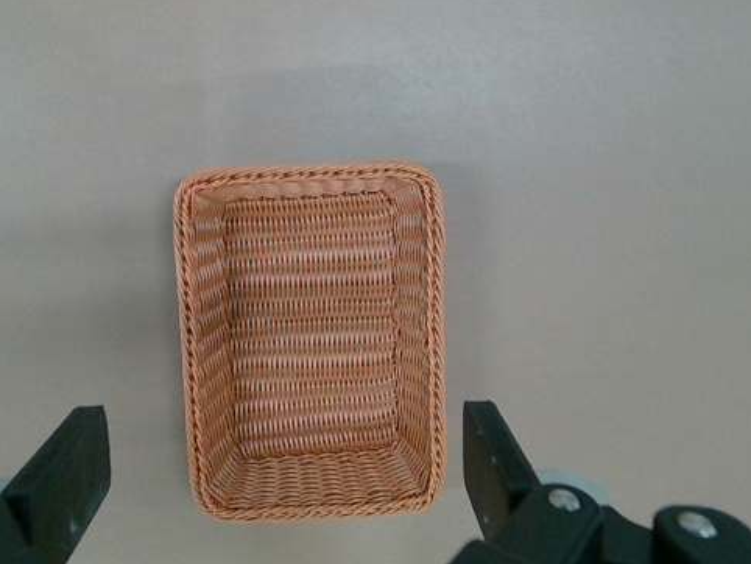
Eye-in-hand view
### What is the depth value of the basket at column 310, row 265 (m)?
0.601 m

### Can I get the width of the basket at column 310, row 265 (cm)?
23.8 cm

